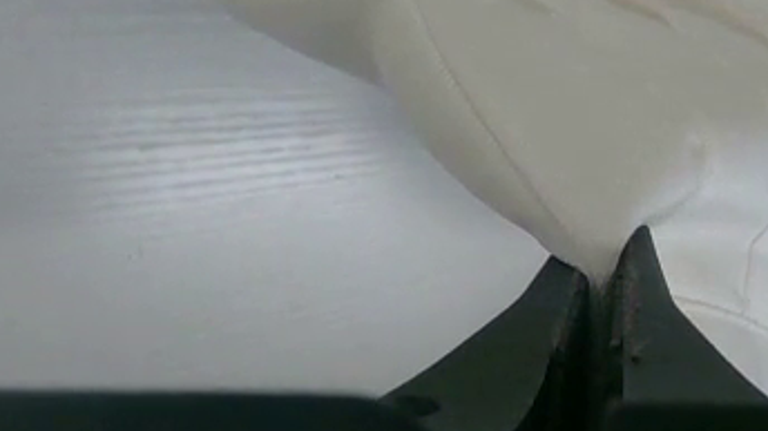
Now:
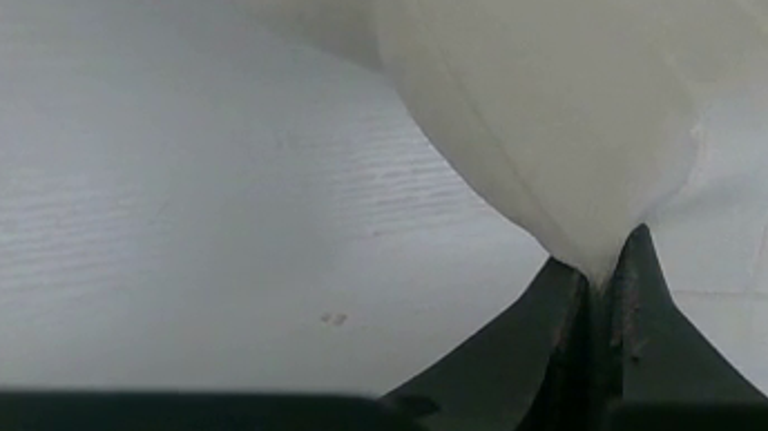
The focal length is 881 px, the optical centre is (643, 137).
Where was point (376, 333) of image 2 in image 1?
hidden
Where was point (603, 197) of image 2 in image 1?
moved
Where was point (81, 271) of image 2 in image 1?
out of view
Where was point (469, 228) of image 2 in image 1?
[303, 322]
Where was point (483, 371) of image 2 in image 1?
on the gripper
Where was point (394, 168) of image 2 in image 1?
[237, 273]
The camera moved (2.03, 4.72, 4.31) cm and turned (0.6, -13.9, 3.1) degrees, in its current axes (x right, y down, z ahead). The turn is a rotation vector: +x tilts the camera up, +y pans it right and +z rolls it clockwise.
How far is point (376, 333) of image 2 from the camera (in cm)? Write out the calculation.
In image 1: hidden, so can't triangulate
Depth by eye ≈ 30.7 cm
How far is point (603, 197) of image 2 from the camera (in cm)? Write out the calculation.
In image 1: it moved, so can't triangulate
Depth by eye ≈ 14.4 cm
